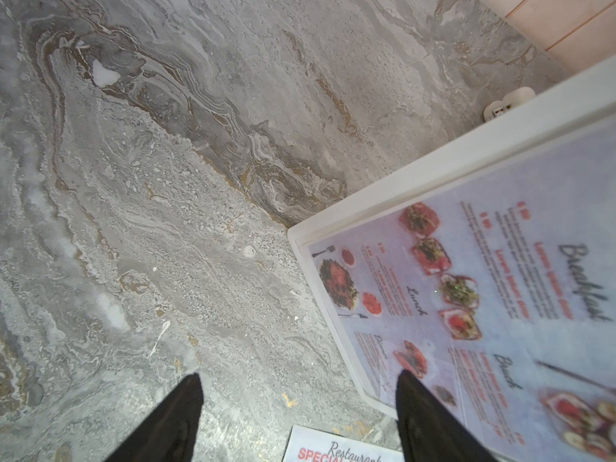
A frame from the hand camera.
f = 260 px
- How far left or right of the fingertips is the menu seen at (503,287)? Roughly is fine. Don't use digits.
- nine centimetres right
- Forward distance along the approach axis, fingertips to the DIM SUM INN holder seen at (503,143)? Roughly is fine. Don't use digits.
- three centimetres
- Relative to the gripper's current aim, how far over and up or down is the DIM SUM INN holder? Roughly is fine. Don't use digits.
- seven centimetres right; seven centimetres up
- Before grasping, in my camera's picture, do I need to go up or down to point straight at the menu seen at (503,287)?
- up
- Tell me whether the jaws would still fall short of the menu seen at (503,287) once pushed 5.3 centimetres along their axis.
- no
